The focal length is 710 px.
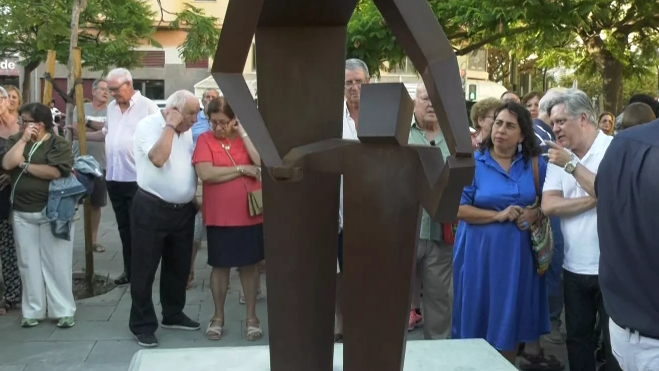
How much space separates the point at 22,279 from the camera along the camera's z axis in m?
5.72

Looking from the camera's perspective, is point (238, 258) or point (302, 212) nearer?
point (302, 212)

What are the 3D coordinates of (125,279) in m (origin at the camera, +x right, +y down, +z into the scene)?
(-1.98, 0.91, 7.01)

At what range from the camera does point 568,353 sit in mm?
4048

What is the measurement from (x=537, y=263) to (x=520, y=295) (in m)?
0.22

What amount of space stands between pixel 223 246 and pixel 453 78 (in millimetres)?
3024

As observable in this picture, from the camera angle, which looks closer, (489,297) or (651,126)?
(651,126)

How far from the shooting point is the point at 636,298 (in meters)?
2.33

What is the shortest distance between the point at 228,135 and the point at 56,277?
1847mm

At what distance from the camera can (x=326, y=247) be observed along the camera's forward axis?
120 inches

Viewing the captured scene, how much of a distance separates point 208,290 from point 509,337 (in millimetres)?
3535

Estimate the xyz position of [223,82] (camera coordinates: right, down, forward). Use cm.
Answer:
(-40, -39, 269)

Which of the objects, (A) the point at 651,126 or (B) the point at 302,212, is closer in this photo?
(A) the point at 651,126

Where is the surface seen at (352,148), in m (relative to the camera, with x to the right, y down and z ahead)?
(0.09, -0.15, 2.76)

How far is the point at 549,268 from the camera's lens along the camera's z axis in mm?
5195

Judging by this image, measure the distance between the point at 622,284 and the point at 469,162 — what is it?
659 mm

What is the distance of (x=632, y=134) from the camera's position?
7.91 feet

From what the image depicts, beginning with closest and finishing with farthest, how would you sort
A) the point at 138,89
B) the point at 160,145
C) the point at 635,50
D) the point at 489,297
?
the point at 489,297
the point at 160,145
the point at 635,50
the point at 138,89

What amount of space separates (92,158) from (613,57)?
1107 cm

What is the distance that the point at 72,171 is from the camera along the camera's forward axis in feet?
18.8

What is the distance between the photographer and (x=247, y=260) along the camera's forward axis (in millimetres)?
5243

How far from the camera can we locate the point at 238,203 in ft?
17.1

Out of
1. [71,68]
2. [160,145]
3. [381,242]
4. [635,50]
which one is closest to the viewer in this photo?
[381,242]
